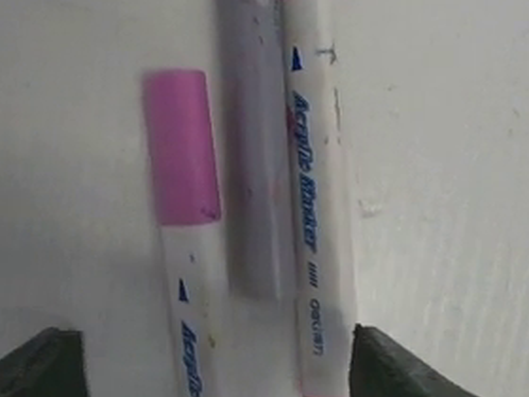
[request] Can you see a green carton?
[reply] No.
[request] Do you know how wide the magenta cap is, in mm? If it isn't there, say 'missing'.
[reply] About 13 mm, judging by the image.
